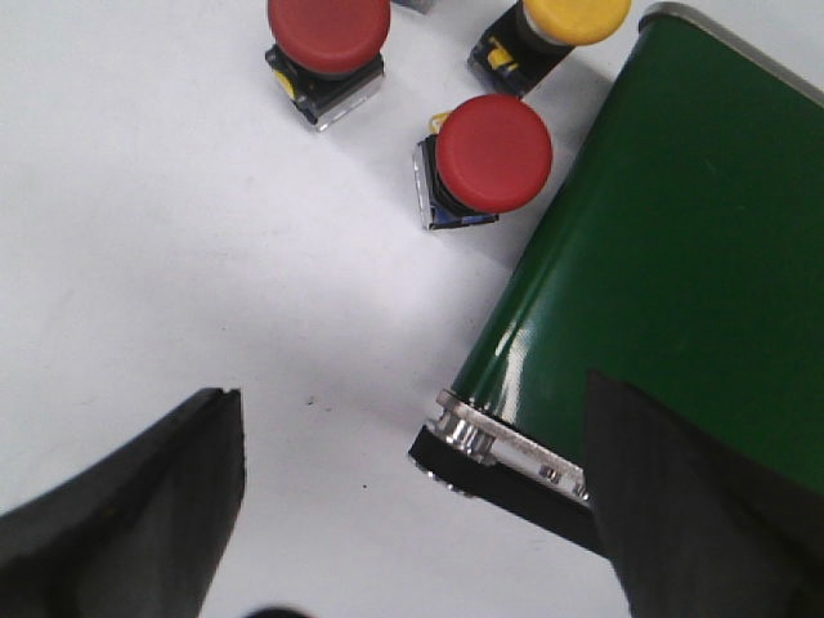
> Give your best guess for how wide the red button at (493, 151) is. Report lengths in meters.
roughly 0.037 m
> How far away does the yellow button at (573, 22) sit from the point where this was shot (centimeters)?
roughly 20.8 cm
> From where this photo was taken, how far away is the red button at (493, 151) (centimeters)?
roughly 20.2 cm
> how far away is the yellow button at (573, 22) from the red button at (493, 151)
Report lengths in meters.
roughly 0.051 m
